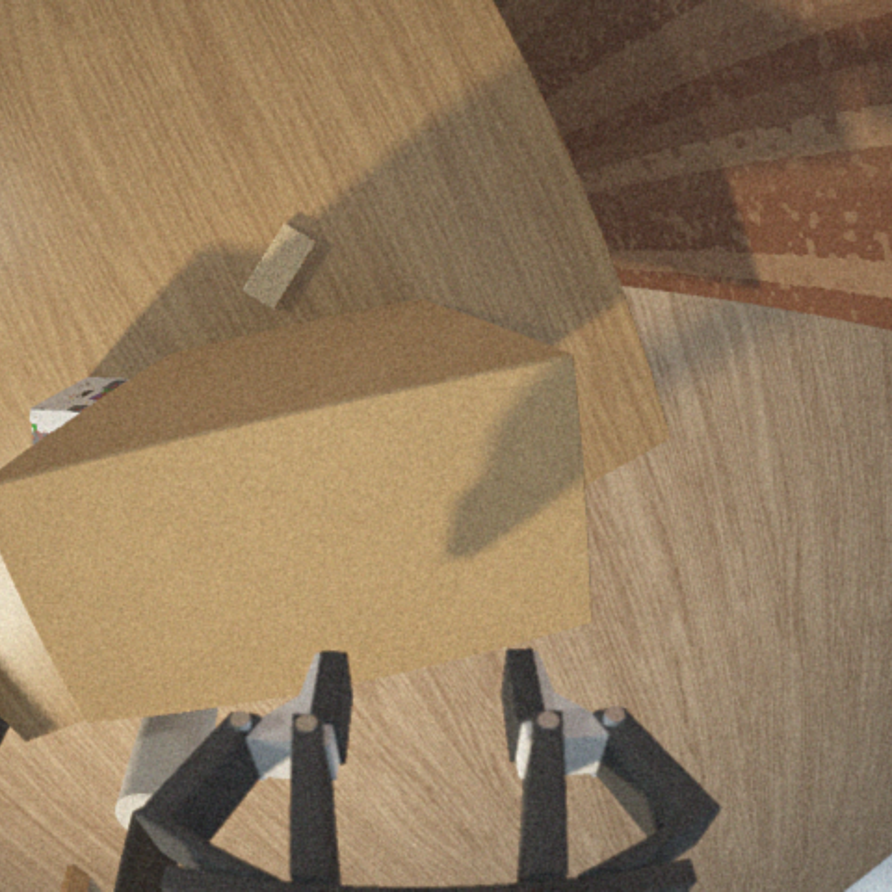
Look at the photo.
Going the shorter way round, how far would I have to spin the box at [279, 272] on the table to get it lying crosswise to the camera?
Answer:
55 degrees.
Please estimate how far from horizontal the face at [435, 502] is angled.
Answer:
0 degrees.
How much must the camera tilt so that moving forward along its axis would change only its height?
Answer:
21 degrees.
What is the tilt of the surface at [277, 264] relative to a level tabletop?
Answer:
0 degrees.
